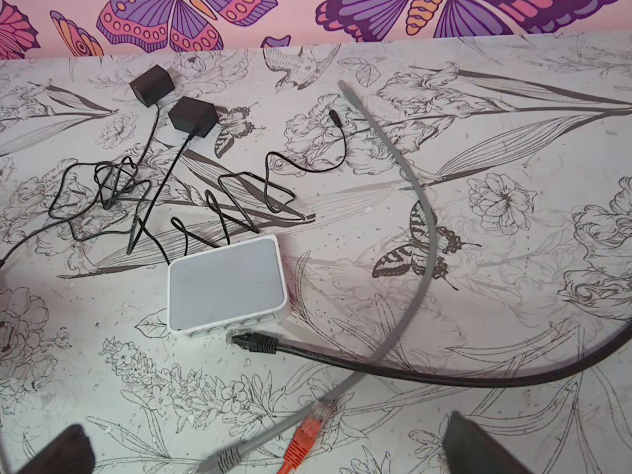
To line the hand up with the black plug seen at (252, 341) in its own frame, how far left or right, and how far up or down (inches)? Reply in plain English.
In the gripper's frame, pointing the fingers straight at the black plug seen at (252, 341) calls for a shift of 0.4 inches left and 4.6 inches down.
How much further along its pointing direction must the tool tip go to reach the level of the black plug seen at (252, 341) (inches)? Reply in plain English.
Along where the gripper points, the separation between its tips and the black plug seen at (252, 341) is 6.5 inches.
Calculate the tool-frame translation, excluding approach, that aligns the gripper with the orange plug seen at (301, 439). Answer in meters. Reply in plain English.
The alignment correction needed for the orange plug seen at (301, 439) in the end effector's frame is 0.024 meters right and 0.137 meters down.
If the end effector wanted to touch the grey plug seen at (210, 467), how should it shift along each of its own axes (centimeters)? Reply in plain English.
The hand-frame displacement from the fingertips to the grey plug seen at (210, 467) is 3.8 centimeters left, 16.8 centimeters down and 10.2 centimeters forward.
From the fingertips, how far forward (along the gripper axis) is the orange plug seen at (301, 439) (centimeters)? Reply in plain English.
The axial distance from the jaws to the orange plug seen at (301, 439) is 10.0 centimeters.
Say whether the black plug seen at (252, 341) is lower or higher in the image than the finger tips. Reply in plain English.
The black plug seen at (252, 341) is higher in the image.
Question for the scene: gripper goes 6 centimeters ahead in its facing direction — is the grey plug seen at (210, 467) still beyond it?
Yes
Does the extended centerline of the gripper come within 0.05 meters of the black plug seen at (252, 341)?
No
